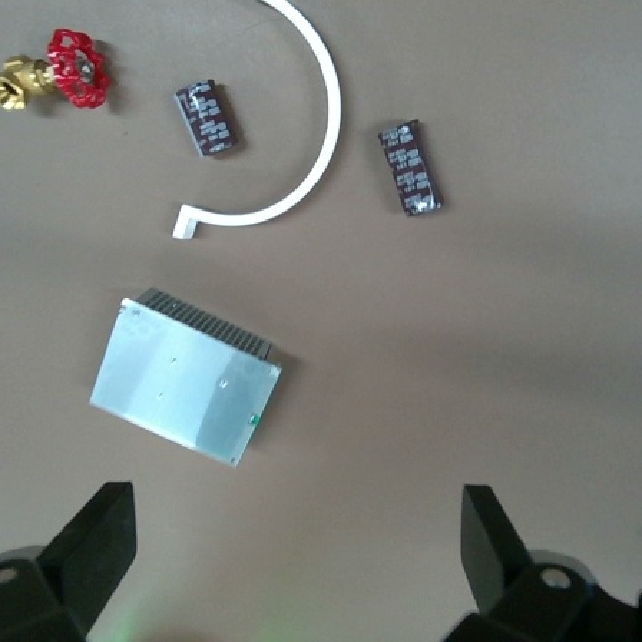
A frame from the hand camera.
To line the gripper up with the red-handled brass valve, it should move 6.3 inches left and 7.8 inches up.
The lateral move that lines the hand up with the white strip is 0.3 inches right.
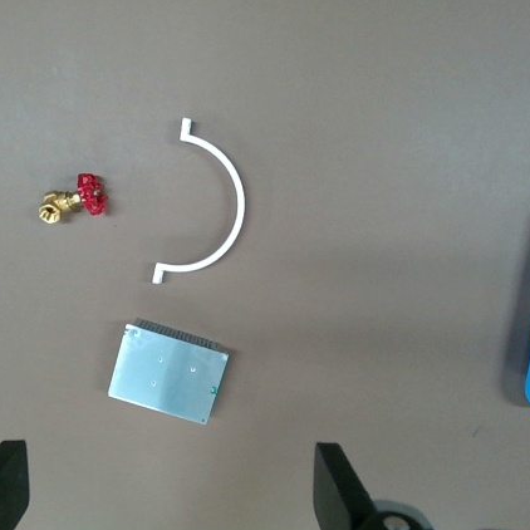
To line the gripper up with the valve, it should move 4.6 inches left and 5.1 inches up.
